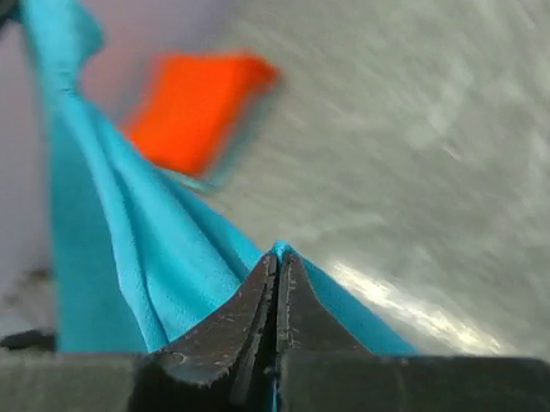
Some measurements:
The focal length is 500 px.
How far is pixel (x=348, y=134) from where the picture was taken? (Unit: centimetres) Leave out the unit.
59.9
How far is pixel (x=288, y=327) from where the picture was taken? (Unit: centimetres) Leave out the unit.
9.0
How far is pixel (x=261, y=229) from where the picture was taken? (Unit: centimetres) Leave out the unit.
60.5
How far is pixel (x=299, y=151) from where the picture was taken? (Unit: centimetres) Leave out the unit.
62.6
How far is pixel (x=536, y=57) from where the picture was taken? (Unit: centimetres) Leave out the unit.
51.7
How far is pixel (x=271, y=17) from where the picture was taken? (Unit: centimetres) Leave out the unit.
76.6
